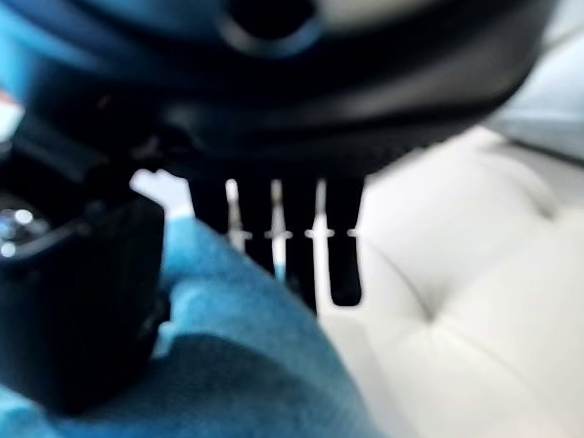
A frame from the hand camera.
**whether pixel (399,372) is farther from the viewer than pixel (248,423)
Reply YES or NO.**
YES

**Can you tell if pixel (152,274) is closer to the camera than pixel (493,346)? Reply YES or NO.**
YES

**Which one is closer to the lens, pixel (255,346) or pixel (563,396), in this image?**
pixel (255,346)

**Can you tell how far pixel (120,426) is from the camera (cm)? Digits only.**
5.8

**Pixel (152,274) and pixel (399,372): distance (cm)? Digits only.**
20.5

